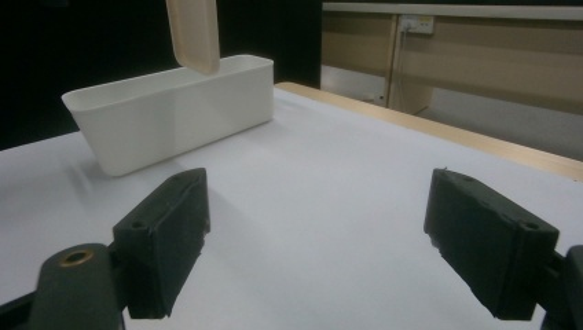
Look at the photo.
How far into the scene is the white rectangular bin, counting from the camera? Report lengths in cm.
Answer: About 36.3 cm
length the white rectangular bin please
Report lengths in cm.
Answer: About 25.6 cm
